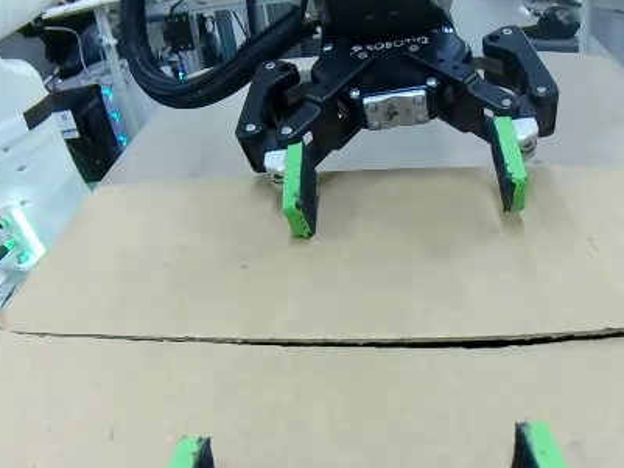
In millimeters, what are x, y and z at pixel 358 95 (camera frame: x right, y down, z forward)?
(27, -82, 327)

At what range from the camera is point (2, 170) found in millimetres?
616

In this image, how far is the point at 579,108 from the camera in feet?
1.833

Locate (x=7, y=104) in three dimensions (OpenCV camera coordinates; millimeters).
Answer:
(-350, -154, 574)

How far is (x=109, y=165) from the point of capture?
2050mm

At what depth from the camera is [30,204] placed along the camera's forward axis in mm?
639

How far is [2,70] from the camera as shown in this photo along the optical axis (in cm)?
55.8

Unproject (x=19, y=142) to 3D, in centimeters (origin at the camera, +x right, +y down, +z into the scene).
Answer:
(-34.6, -11.4, 60.3)

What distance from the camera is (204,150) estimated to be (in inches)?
22.56

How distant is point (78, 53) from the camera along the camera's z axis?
7.510ft

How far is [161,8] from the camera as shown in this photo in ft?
6.636

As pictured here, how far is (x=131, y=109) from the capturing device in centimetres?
216.3
